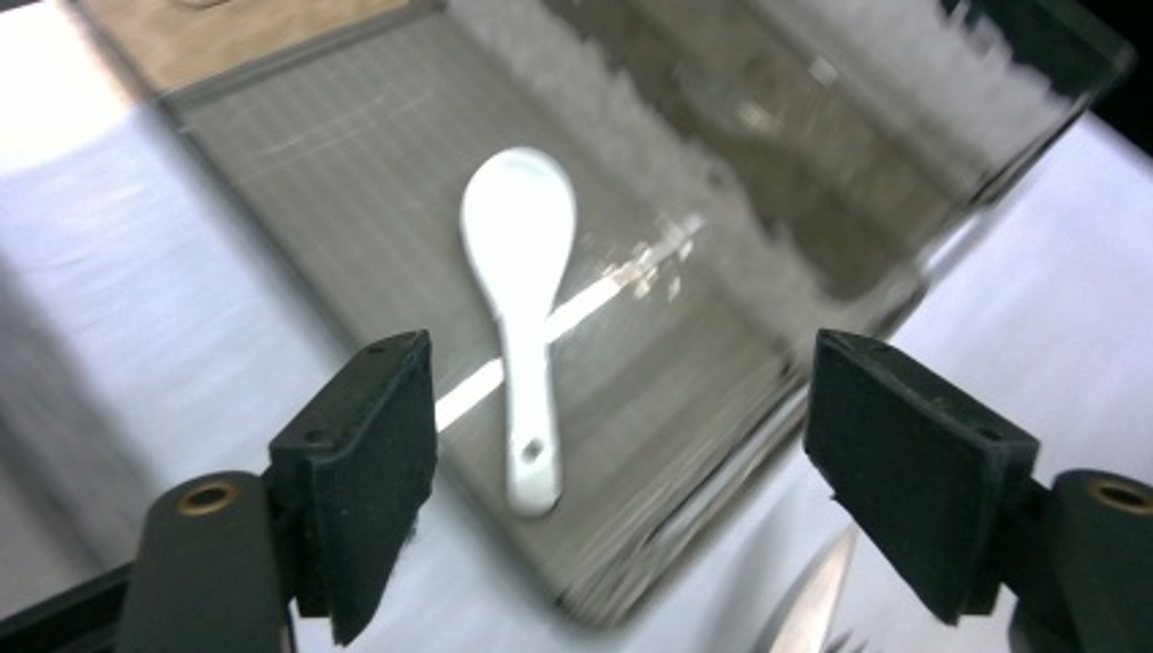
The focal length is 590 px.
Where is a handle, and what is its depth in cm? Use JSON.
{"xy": [534, 444], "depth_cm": 20.3}
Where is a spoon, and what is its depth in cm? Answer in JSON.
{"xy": [518, 208], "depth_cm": 23.1}
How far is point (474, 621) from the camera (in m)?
0.188
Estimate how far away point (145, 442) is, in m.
0.189
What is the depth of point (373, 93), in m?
0.264
